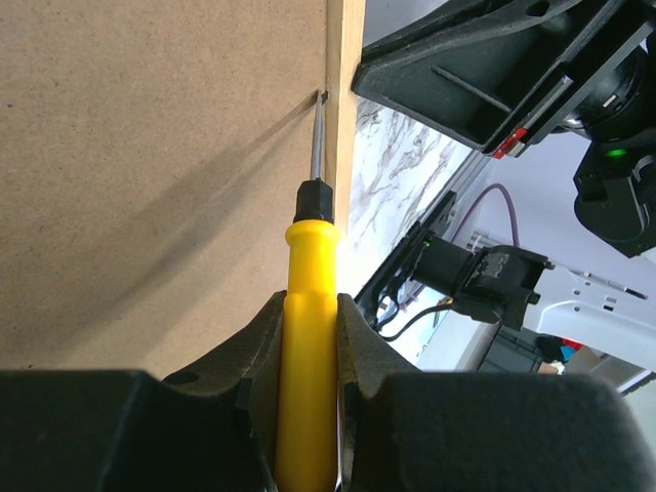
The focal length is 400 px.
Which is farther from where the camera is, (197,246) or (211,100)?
(197,246)

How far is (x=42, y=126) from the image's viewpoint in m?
0.089

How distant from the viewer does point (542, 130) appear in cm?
20.4

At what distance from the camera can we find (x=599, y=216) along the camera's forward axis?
27.2cm

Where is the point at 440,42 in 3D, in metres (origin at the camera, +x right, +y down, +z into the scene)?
(0.046, -0.088, 0.169)

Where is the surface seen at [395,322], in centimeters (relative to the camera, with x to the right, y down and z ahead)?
(8.8, 9.9, 55.6)

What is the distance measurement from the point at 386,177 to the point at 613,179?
0.160m

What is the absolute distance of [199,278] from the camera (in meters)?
0.165

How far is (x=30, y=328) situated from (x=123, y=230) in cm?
3.6

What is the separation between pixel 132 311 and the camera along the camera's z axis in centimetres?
14.1

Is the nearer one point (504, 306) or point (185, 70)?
point (185, 70)

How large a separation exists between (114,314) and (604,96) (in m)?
0.259

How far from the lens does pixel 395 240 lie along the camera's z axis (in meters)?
0.437

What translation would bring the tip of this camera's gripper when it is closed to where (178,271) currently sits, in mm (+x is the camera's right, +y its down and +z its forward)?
(-51, -11, 3)

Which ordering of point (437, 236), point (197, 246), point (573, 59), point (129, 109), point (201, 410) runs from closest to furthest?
point (201, 410), point (129, 109), point (197, 246), point (573, 59), point (437, 236)

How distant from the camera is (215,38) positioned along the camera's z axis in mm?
116

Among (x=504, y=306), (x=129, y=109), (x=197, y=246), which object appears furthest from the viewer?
(x=504, y=306)

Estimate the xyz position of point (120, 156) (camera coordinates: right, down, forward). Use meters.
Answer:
(-0.057, -0.026, 0.108)

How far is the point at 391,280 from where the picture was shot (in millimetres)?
458

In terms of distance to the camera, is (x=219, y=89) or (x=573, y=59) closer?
(x=219, y=89)

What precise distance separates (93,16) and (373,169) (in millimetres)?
243

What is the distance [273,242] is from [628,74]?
8.29 inches

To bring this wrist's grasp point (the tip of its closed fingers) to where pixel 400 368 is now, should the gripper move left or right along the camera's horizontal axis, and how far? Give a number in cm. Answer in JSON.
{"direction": "right", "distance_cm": 2.0}

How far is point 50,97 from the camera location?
0.087 meters

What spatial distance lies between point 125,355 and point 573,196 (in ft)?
2.331

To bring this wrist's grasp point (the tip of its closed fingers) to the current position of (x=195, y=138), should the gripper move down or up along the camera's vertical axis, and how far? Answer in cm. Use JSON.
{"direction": "up", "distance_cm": 5.5}

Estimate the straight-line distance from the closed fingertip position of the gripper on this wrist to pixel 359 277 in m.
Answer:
0.246
